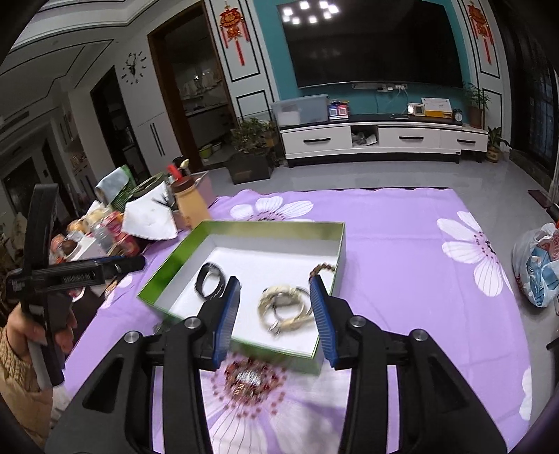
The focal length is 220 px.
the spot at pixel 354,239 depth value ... 14.9 in
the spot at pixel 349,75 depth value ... 58.5 in
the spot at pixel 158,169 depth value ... 109.0 in
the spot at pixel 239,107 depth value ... 77.4 in
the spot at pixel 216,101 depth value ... 140.2 in
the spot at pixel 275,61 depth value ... 62.7 in
